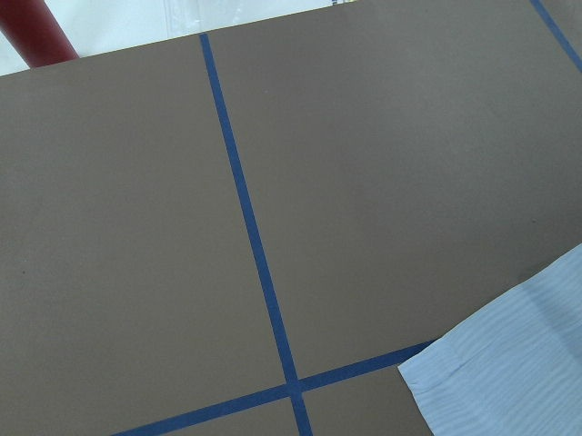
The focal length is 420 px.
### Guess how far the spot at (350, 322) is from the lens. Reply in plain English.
It's 365 mm away.

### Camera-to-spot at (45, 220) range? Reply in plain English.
The depth is 403 mm.

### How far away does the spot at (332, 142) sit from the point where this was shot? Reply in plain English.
About 435 mm from the camera.

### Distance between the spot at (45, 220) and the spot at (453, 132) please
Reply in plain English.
The distance is about 415 mm.

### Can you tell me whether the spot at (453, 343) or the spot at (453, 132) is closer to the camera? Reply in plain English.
The closer one is the spot at (453, 343).

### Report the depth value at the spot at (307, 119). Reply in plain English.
Its depth is about 446 mm.

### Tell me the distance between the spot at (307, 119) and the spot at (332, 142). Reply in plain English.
approx 37 mm

